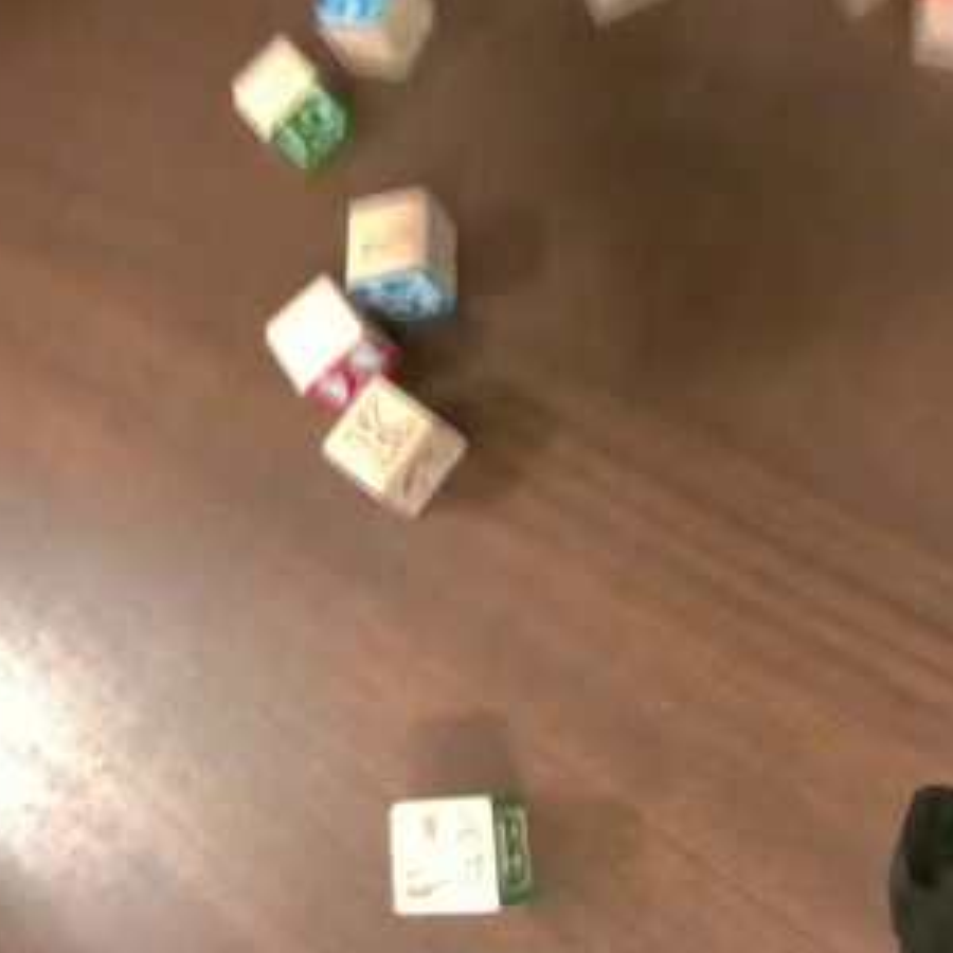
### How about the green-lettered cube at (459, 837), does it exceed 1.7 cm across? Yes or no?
Yes.

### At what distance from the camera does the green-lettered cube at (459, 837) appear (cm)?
The z-distance from the camera to the green-lettered cube at (459, 837) is 28.4 cm.

